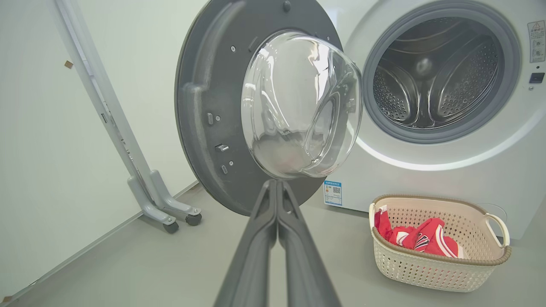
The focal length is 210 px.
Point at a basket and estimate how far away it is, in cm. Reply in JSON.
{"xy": [425, 270], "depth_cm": 48.1}
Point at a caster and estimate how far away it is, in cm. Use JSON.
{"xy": [192, 218], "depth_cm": 76.5}
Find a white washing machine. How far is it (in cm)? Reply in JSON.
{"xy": [446, 54], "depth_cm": 50.2}
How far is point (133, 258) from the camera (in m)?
0.649
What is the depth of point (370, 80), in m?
0.592
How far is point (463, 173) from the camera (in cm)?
56.2
